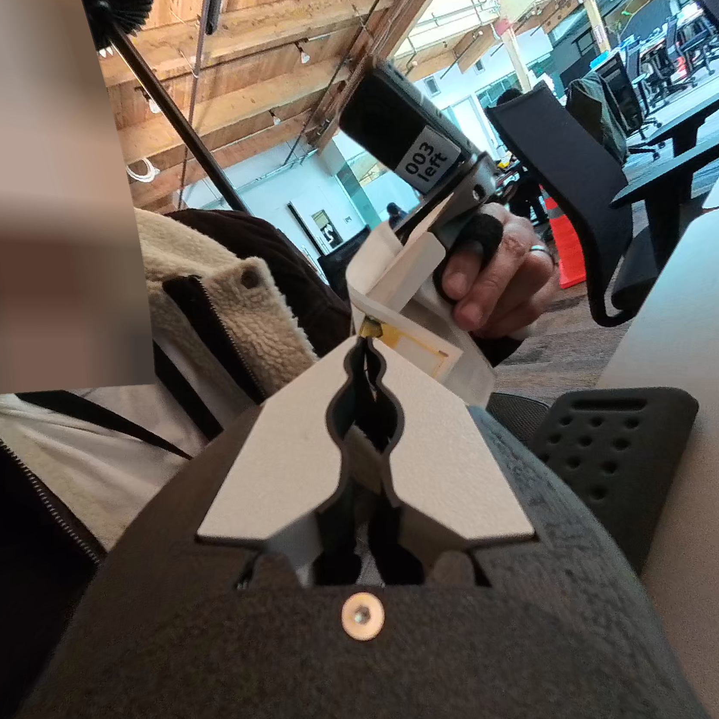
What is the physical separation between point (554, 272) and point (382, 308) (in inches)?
4.78

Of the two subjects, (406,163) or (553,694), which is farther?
(406,163)

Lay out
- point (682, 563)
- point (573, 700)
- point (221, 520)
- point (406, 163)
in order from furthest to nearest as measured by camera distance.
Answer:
point (406, 163), point (682, 563), point (221, 520), point (573, 700)

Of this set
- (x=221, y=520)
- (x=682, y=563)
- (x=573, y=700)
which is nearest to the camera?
(x=573, y=700)

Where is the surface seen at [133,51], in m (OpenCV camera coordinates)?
(-0.665, -0.905, 1.096)

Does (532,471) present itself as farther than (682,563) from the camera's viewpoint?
No

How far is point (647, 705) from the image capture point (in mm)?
39

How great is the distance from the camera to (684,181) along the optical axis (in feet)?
2.138

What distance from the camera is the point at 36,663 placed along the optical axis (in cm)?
17.0

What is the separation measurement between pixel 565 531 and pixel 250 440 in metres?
0.069

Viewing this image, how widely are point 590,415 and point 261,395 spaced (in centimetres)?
26.3

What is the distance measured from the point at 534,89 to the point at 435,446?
128.2 cm

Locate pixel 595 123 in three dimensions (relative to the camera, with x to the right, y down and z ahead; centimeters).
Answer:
(121.7, -120.3, 182.0)

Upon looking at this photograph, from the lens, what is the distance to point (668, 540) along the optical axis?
0.189m

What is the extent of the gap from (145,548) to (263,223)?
374 mm

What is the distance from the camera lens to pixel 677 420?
22.9 cm

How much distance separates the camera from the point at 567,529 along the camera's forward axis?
6.2cm

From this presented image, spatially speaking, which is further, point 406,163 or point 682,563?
point 406,163

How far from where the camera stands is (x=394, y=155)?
24.4 cm

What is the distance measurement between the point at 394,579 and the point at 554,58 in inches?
278.67

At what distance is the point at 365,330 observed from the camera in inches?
6.35

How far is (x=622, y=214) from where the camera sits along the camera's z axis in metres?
1.020

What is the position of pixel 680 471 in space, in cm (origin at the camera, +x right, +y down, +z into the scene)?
(20.8, 7.3, 21.7)
